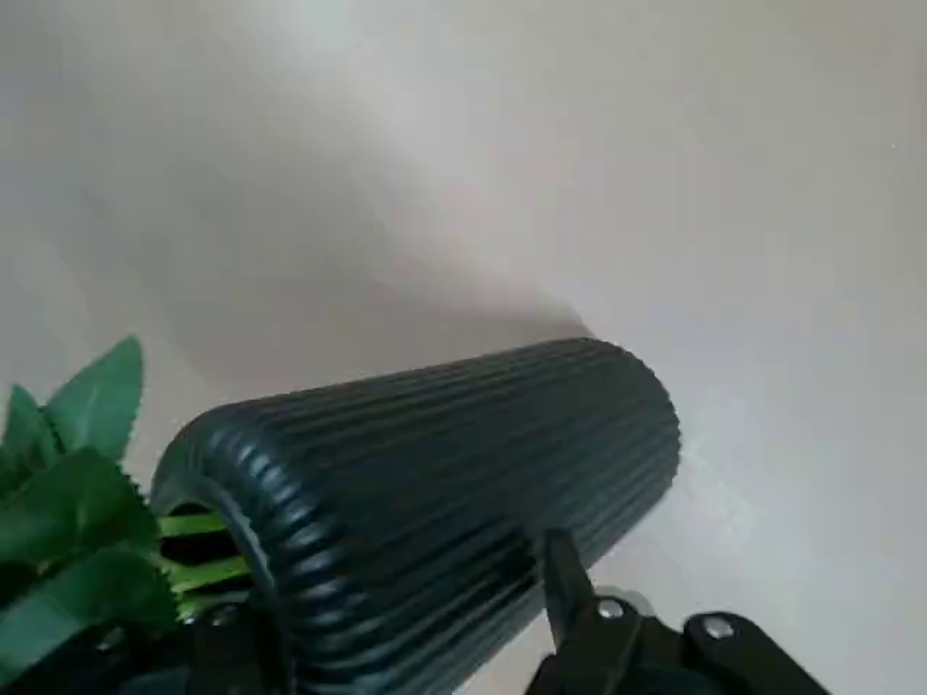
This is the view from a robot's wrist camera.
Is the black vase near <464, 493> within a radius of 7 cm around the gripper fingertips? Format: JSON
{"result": true}

